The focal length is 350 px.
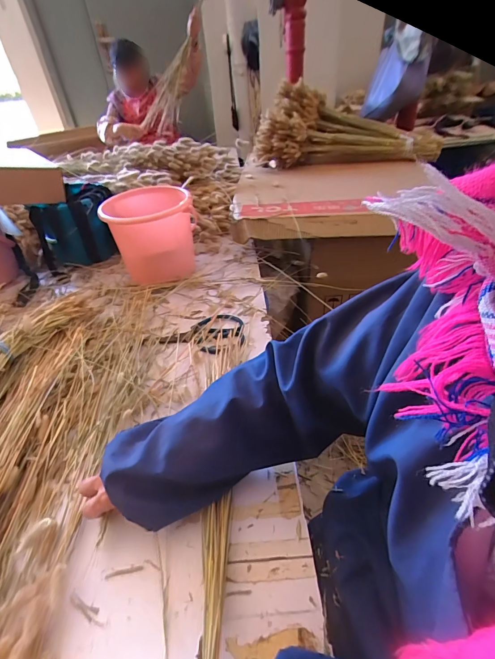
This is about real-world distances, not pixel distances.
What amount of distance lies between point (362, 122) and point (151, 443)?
46.01 inches

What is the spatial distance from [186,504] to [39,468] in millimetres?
233

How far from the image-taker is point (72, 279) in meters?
0.944

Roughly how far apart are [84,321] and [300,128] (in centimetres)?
88.8

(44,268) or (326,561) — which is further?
(44,268)

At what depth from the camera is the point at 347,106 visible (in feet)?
5.760

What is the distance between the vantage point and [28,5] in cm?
184.0

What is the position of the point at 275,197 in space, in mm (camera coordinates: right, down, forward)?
(81, -386, 1016)

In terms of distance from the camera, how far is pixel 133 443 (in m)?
0.429

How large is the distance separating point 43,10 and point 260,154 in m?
1.785

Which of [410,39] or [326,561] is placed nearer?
[326,561]

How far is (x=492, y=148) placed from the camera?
56.92 inches

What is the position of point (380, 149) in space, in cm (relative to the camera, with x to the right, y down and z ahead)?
(41.8, -56.7, 109.2)

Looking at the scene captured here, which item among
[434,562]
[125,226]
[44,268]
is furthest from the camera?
[44,268]

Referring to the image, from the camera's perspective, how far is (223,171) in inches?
47.77

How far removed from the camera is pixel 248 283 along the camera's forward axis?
84.9cm

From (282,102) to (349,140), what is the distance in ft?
0.824

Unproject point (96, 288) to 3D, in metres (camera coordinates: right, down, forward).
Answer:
(-0.394, -0.108, 0.906)

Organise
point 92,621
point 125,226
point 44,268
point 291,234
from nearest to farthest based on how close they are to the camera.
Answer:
point 92,621
point 125,226
point 291,234
point 44,268

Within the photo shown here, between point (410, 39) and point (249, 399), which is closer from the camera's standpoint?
point (249, 399)

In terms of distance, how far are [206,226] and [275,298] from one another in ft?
1.000

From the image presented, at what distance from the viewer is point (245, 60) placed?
61.97 inches

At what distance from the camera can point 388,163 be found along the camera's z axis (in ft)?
3.604
